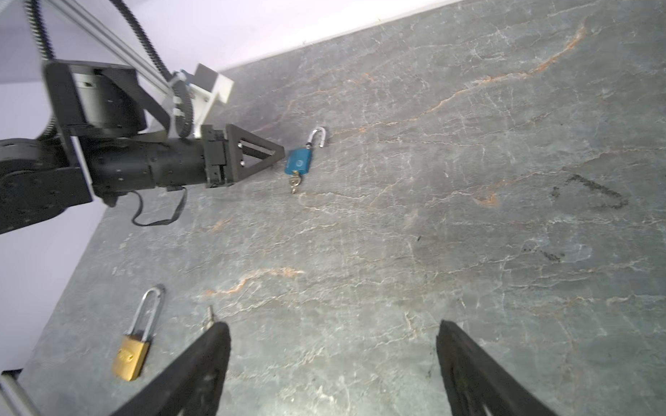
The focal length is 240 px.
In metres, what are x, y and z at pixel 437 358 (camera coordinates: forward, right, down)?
(0.082, 0.035, 0.046)

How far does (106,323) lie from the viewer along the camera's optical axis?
17.18 inches

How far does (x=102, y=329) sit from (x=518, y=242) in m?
0.635

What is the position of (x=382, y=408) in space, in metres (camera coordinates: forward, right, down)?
(0.226, 0.044, 0.168)

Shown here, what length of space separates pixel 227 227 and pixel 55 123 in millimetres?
218

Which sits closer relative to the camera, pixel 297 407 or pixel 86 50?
pixel 297 407

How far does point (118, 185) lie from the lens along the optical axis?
0.255 m

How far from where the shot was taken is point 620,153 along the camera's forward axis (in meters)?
0.214

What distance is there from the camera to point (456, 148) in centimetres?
27.7

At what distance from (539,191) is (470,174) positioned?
60 millimetres

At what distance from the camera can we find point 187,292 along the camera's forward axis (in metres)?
0.378

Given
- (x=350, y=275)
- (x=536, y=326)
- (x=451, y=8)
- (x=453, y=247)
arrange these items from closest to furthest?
(x=536, y=326), (x=453, y=247), (x=350, y=275), (x=451, y=8)

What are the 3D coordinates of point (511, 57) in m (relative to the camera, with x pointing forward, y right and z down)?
(0.286, 0.217, -0.172)

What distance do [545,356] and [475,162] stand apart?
17.1 cm

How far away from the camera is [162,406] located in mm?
62

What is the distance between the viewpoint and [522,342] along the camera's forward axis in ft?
0.659

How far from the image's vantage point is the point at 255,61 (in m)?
0.543

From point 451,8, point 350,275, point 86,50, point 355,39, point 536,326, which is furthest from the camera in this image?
point 86,50

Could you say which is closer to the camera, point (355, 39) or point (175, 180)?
point (175, 180)

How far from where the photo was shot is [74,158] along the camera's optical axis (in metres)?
0.222

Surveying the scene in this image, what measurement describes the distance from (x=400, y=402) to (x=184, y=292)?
1.095 ft

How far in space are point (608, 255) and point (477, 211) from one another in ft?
0.315
